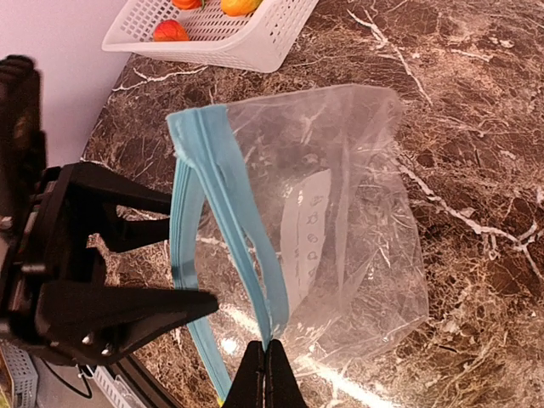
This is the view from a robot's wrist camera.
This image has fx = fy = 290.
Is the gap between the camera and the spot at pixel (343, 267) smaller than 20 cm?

No.

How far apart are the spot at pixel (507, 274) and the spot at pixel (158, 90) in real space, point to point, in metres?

0.519 m.

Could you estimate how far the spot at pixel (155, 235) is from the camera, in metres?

0.170 m.

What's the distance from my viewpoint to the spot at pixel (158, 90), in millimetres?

437 mm.

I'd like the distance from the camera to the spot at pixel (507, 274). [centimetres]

17.5 cm.

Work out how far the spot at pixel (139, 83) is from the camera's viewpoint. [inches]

18.7 in.

